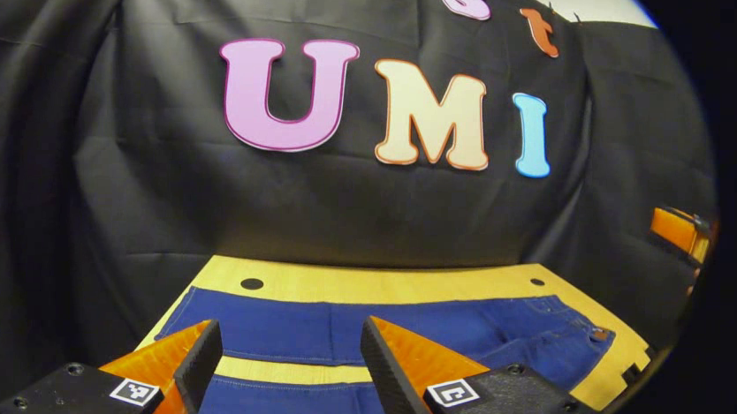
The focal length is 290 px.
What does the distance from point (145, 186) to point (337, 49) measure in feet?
1.809

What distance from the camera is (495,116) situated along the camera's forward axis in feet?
2.286

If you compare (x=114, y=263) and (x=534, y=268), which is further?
(x=534, y=268)

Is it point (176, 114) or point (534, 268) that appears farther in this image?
point (534, 268)

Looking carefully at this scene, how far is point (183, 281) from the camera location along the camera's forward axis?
539mm

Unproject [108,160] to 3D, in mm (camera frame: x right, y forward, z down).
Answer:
(-567, 422, -124)

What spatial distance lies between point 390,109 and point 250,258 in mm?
502

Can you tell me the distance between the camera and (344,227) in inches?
25.07

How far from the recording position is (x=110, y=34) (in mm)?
339

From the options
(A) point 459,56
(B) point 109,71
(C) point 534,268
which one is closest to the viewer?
(B) point 109,71

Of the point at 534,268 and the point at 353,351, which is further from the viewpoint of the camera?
the point at 534,268

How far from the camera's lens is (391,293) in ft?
2.015

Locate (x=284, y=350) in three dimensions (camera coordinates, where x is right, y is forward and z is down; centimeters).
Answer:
(-11.3, 36.6, 24.9)

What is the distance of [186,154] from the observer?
0.490 metres

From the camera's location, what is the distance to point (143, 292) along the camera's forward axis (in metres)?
0.500

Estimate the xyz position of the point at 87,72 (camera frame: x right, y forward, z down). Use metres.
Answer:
(-0.630, 0.337, -0.381)

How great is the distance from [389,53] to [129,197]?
707mm

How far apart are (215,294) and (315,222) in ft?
0.907

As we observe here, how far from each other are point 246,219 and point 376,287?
342mm

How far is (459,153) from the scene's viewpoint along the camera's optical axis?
68.0 centimetres

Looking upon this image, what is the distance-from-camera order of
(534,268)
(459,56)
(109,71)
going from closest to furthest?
(109,71) < (459,56) < (534,268)

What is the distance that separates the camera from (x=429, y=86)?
0.621m

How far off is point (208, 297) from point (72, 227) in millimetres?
434
